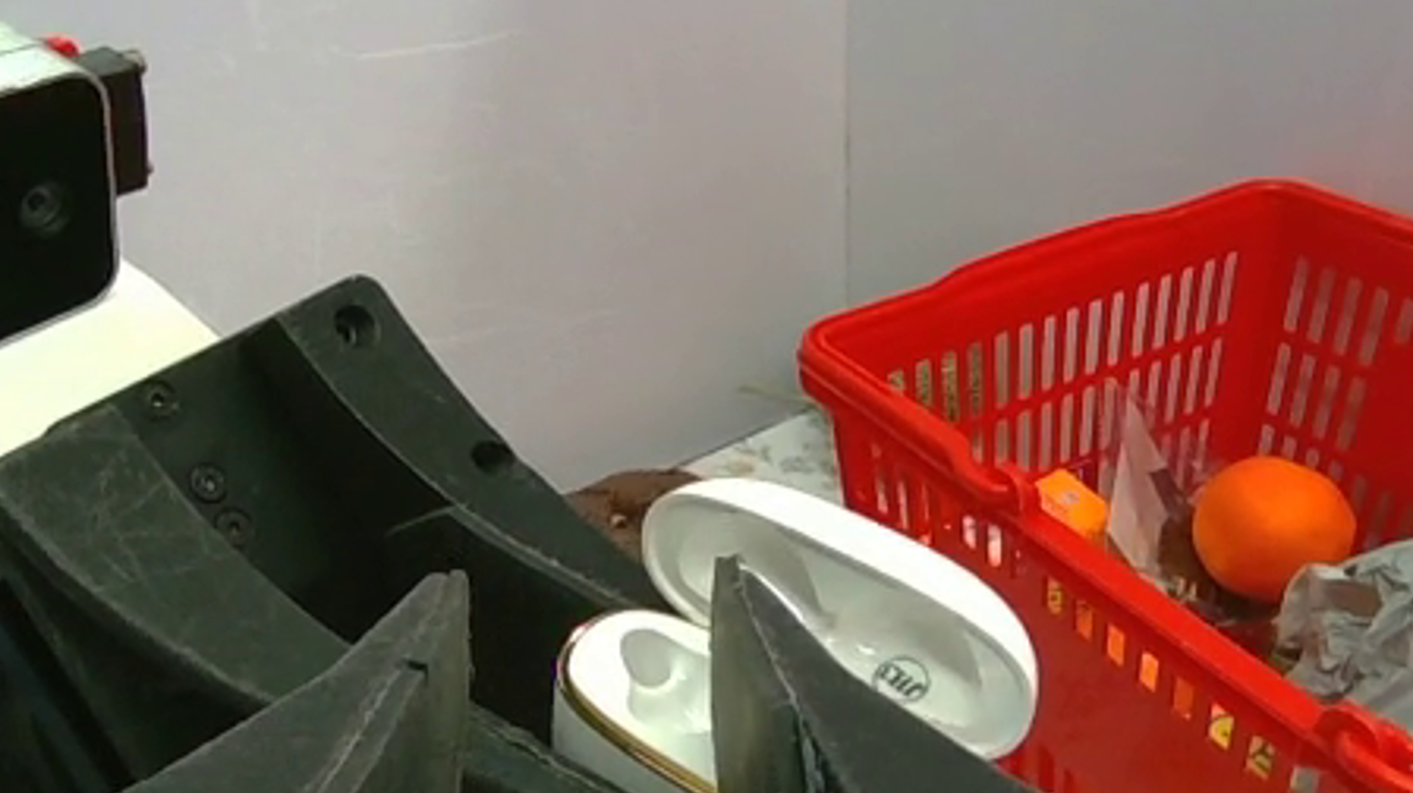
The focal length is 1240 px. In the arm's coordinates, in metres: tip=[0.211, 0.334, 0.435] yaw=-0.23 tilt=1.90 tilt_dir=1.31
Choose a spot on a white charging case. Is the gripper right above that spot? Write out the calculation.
White charging case: at (911, 624)
Spot straight below the gripper: (598, 654)
Offset right in the picture ≈ 0.037 m
Offset up in the picture ≈ -0.006 m, ignoring height (the point only appears above the landing spot because of the viewpoint)
Picture right, in the arm's axes = (cos(yaw), sin(yaw)) = (cos(-0.23), sin(-0.23)) = (0.974, -0.228)
Picture up, in the arm's axes = (-sin(yaw), cos(yaw)) = (0.228, 0.974)
Move = offset right × picture right + offset up × picture up = 0.037 × (0.974, -0.228) + (-0.006) × (0.228, 0.974) = (0.035, -0.014) m
Target = tip + move = (0.211, 0.334) + (0.035, -0.014) = (0.246, 0.320) m
Length of the move = √(0.035² + (-0.014)²) = 0.038 m
Lined up (within 0.02 m)? 0.038 ≥ 0.02, so no
